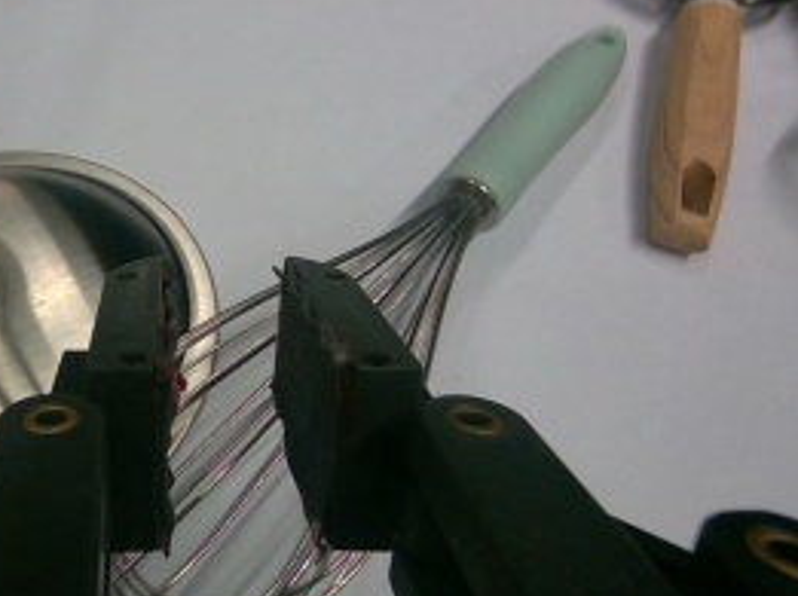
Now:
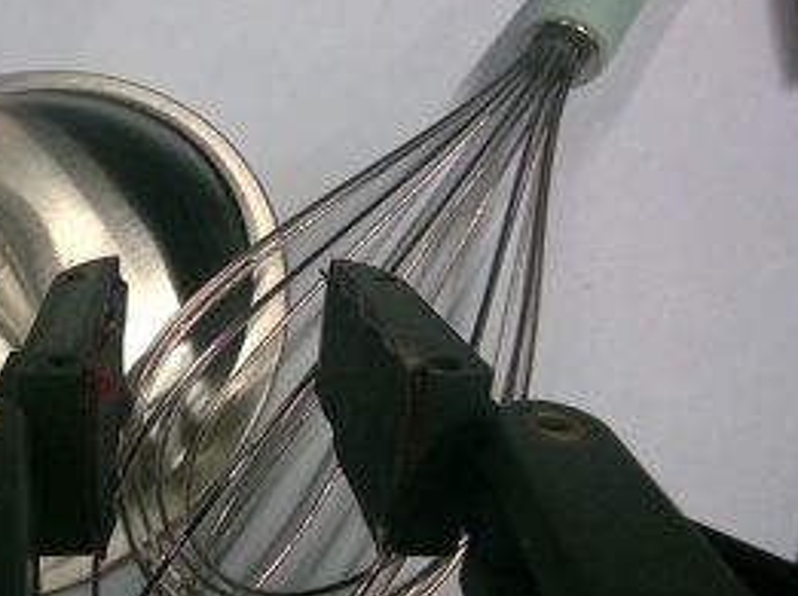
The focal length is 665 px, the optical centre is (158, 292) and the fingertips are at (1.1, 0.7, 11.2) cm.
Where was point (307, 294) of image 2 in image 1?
[228, 368]
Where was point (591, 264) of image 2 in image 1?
[476, 364]
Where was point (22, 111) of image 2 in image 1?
[24, 181]
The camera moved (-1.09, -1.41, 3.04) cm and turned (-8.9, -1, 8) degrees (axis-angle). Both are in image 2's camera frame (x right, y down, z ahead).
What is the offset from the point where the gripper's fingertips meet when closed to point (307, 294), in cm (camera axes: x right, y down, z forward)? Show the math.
Match in image 1: (228, 368)
Lens distortion: small
Without the rotation = (228, 368) rotated by (8.9, 1, -8) degrees = (242, 253)
Disparity in x = 242 - 307 = -65 px
Pixels from centre = 242 - 158 = 84 px
Depth = (focal length * move right - pixels from centre * move ahead) / disparity = (665 * (-1.09) - 84 * 3.04) / (-65) = (-724.85 - 255.36) / (-65) = -980.21 / (-65) = 15.1 cm
Right of the camera = (x - centre x) * depth / focal length = (307 - 158) * 15.1 / 665 = 3.4 cm
Down from the camera = (y - centre y) * depth / focal length = (294 - 292) * 15.1 / 665 = 0.0 cm
From the fingertips = (right, down, depth) - fingertips = (3.4, 0.0, 15.1) - (1.1, 0.7, 11.2) = (2.3, -0.7, 3.9) cm
Would closing now pinch that exact spot? no
